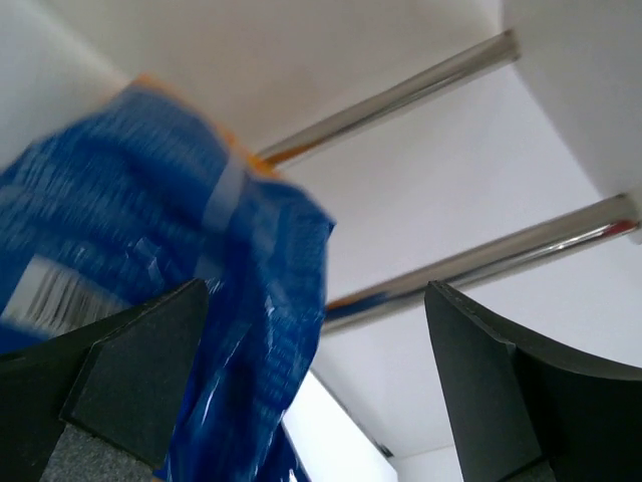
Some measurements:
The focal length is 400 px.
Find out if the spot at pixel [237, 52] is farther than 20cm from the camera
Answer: yes
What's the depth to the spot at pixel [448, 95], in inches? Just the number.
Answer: 14.1
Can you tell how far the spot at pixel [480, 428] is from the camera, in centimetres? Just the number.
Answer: 9.6
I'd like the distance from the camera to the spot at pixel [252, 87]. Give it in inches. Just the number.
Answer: 14.3
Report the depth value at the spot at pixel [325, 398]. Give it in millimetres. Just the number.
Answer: 563
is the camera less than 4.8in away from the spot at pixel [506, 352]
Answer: yes
